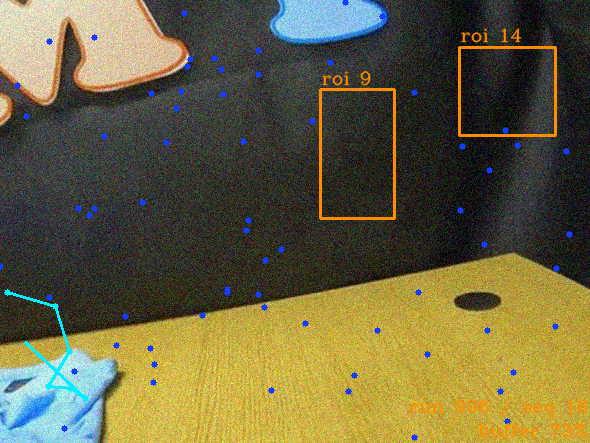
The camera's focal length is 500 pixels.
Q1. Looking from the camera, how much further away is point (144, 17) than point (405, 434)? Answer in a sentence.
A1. Point (144, 17) sits 27.5 cm further back.

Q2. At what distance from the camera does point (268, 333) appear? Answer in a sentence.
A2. I'd say 53.4 cm.

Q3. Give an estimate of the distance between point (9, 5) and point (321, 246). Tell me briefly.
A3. ~56.3 cm

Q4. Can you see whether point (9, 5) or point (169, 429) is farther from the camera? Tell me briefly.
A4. Point (9, 5), by depth.

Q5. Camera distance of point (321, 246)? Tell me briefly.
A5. Roughly 65.6 cm from the viewpoint.

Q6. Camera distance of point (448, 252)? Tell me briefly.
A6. 70.5 cm from the camera.

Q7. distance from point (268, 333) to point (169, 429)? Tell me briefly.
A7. Around 20.7 cm.

